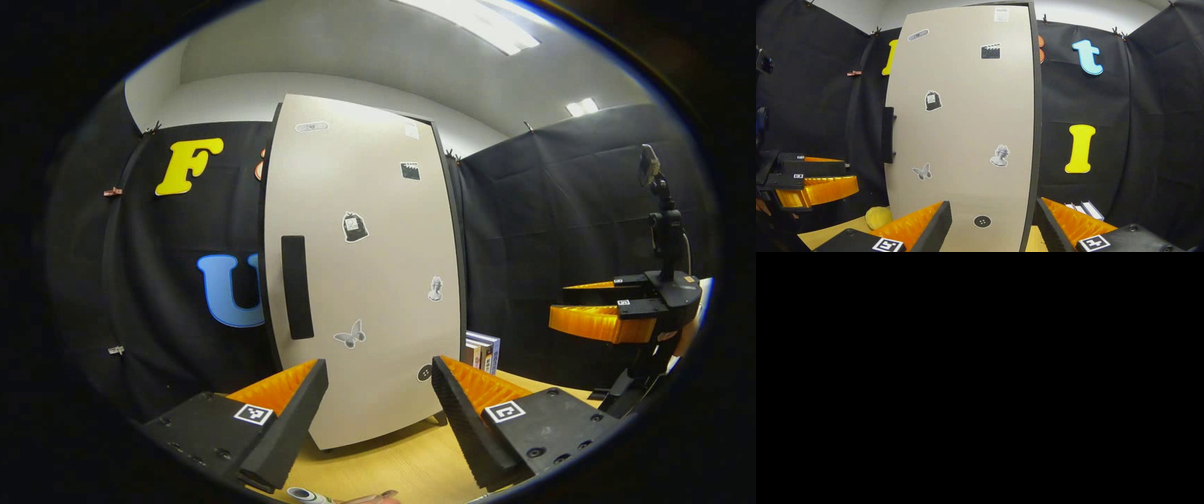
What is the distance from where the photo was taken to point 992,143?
1.212ft

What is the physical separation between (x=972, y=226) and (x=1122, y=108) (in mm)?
1077

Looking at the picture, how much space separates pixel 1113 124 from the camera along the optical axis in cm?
84.2

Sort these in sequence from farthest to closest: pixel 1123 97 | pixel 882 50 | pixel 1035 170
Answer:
pixel 882 50 → pixel 1123 97 → pixel 1035 170

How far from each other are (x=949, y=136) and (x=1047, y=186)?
76.0 centimetres

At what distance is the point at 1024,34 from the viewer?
0.370 m

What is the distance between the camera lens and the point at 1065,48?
2.938ft

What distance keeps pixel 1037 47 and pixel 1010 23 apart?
0.341 ft

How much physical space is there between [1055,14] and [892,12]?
143.7 cm

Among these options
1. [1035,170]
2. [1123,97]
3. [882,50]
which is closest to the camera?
[1035,170]

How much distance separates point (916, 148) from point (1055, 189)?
0.828 m

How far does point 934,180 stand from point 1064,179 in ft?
2.580

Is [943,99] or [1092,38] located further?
[1092,38]

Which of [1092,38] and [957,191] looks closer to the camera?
[957,191]

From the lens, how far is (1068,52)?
892mm

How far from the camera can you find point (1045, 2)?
1032 millimetres

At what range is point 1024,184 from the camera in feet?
1.171

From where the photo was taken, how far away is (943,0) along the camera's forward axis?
3.845 ft

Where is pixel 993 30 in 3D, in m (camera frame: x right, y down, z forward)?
(0.029, -0.268, 0.381)

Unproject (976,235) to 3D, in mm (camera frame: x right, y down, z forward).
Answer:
(-13, 306, 364)

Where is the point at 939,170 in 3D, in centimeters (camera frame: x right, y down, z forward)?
(-9.3, 11.6, 38.4)

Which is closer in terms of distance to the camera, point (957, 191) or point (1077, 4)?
point (957, 191)

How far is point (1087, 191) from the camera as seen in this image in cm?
85.1
